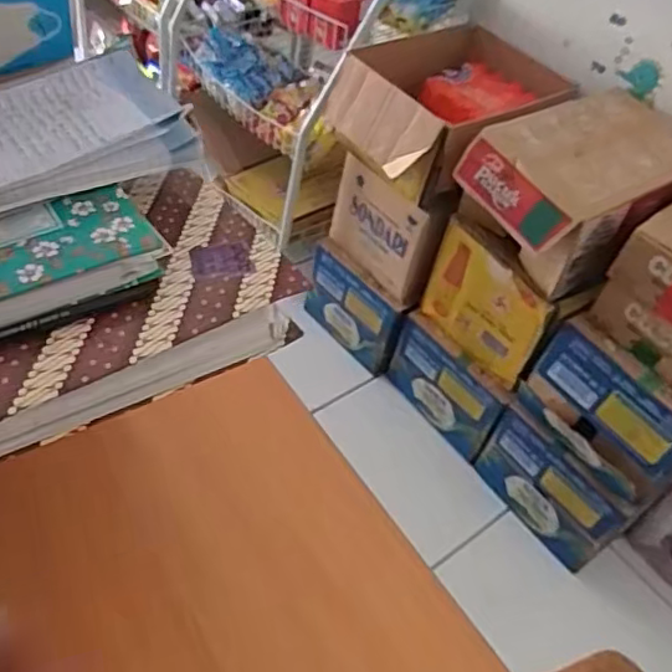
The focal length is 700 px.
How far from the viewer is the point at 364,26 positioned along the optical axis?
1357mm

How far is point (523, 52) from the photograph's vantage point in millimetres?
1495

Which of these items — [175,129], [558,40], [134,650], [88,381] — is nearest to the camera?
[88,381]

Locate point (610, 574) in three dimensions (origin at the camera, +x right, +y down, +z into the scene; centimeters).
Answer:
(50.3, 43.3, 147.2)

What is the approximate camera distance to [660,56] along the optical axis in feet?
4.398

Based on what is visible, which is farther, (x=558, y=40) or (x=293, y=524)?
(x=558, y=40)

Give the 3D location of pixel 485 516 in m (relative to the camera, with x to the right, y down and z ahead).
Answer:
(0.281, 0.342, 1.502)

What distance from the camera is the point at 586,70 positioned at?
1.426 m

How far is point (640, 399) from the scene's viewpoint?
3.962 feet

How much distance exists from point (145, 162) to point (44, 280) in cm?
9.9

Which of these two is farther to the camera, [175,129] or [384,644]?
[384,644]

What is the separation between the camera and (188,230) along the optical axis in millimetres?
387

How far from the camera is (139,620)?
0.596 meters

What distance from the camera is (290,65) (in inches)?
68.67

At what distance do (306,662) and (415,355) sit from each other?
1.001m

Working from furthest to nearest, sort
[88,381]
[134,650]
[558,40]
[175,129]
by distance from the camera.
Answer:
[558,40], [134,650], [175,129], [88,381]

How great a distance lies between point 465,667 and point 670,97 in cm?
116.6

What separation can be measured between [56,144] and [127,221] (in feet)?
0.218

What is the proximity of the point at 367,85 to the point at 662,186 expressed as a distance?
1.786ft

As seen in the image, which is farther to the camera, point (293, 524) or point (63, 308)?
point (293, 524)

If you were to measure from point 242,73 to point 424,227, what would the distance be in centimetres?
69.0

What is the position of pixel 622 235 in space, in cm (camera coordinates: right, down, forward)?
(46.9, -18.2, 122.7)

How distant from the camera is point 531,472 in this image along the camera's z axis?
4.663 ft
